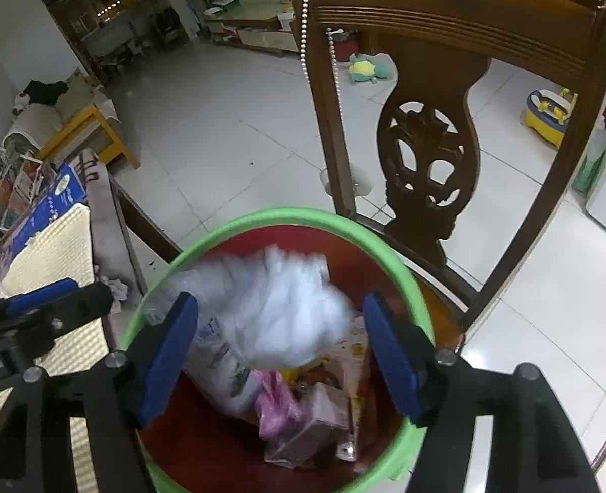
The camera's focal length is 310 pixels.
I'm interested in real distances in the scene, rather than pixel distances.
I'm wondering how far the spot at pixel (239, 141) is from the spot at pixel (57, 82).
Approx. 2713mm

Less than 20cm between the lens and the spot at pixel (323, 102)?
No

